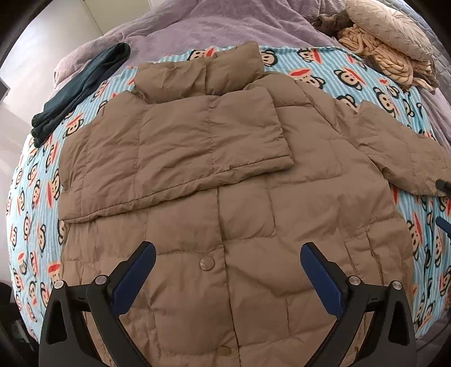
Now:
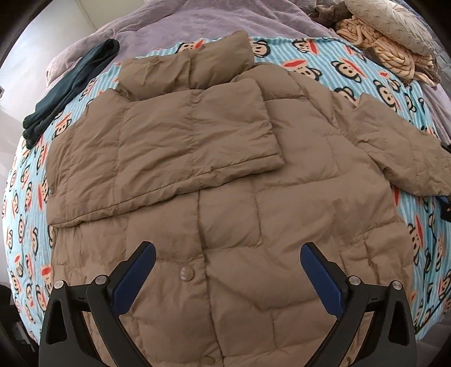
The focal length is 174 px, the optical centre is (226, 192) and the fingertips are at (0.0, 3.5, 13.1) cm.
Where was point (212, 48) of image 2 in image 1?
[225, 57]
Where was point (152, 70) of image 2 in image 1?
[170, 75]
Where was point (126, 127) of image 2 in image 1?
[146, 128]
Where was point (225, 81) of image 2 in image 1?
[238, 88]
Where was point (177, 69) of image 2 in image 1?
[194, 75]
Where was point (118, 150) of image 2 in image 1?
[138, 149]
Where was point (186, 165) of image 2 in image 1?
[206, 164]
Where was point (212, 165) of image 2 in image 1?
[231, 164]
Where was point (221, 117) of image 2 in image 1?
[236, 121]
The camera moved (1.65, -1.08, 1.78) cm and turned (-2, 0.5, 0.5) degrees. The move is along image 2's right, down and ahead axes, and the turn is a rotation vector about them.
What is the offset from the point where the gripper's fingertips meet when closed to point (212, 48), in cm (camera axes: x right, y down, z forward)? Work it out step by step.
In image 1: (225, 57)
Lens distortion: too large to triangulate
Depth ≈ 19.7 cm
Right of the camera ≈ -2.1 cm
Down from the camera ≈ -21.9 cm
Offset = (right, down, depth) - fingertips = (-2.1, -21.9, 19.7) - (0.0, 3.5, 13.1) = (-2.1, -25.4, 6.6) cm
Is that point where the fingertips would close? no
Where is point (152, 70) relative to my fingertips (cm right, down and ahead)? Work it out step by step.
In image 1: (170, 75)
Lens distortion: too large to triangulate
Depth ≈ 19.4 cm
Right of the camera ≈ -10.9 cm
Down from the camera ≈ -18.2 cm
Offset = (right, down, depth) - fingertips = (-10.9, -18.2, 19.4) - (0.0, 3.5, 13.1) = (-10.9, -21.7, 6.3) cm
Is that point where the fingertips would close? no
